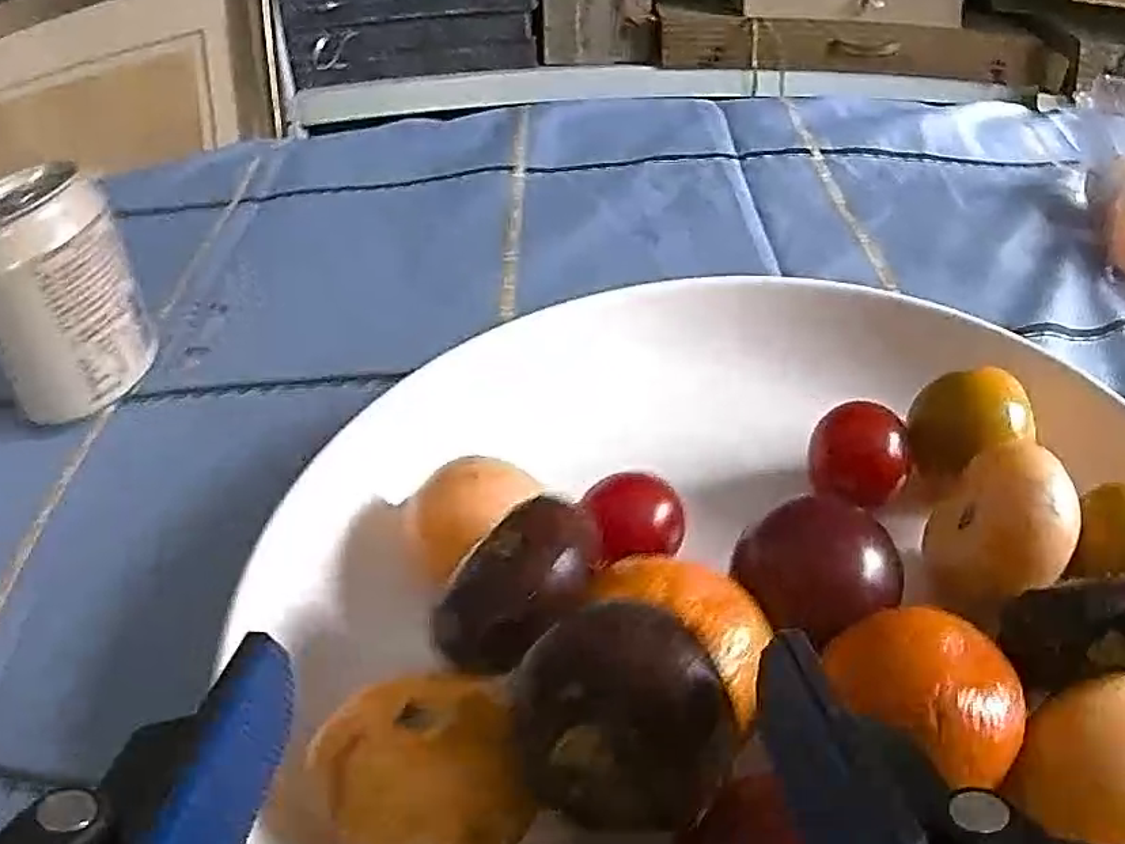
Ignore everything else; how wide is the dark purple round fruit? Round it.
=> Roughly 0.04 metres.
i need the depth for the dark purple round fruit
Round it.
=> Roughly 0.13 metres.
